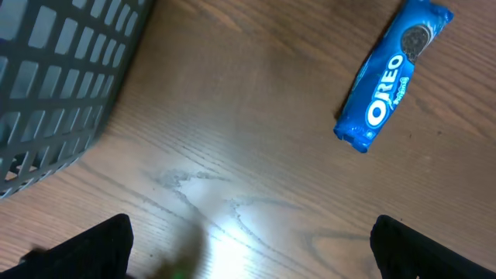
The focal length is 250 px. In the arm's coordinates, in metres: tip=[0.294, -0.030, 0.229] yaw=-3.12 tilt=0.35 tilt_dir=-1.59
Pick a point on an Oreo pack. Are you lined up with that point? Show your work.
Oreo pack: pixel (391, 74)
Spot straight below the gripper: (245, 146)
Gap right in the picture ≈ 0.168 m
Gap up in the picture ≈ 0.090 m
Picture right, in the arm's axes = (cos(yaw), sin(yaw)) = (cos(-3.12), sin(-3.12)) = (-1.000, -0.022)
Picture up, in the arm's axes = (-sin(yaw), cos(yaw)) = (0.022, -1.000)
Move = gap right · picture right + gap up · picture up = 0.168 · (-1.000, -0.022) + 0.090 · (0.022, -1.000) = (-0.166, -0.094) m
New position = tip + move = (0.294, -0.030) + (-0.166, -0.094) = (0.128, -0.124) m
Length of the move = √((-0.166)² + (-0.094)²) = 0.191 m
Lined up (within 0.02 m)? 0.191 ≥ 0.02, so no
